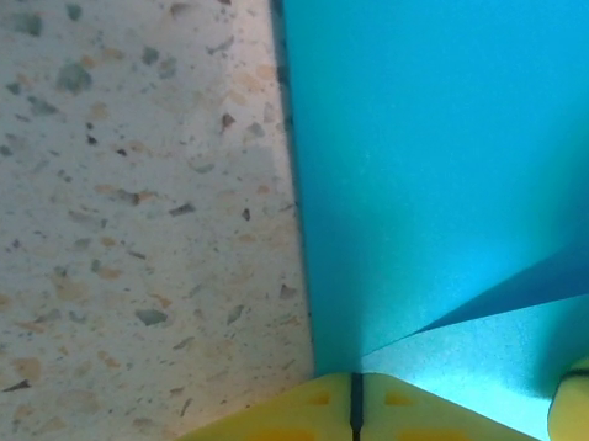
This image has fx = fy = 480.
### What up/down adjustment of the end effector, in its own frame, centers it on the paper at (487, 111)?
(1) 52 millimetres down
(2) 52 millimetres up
(2) 52 millimetres up

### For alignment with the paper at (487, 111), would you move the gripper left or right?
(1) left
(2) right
(2) right

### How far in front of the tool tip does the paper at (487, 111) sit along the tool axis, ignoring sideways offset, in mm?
16 millimetres.

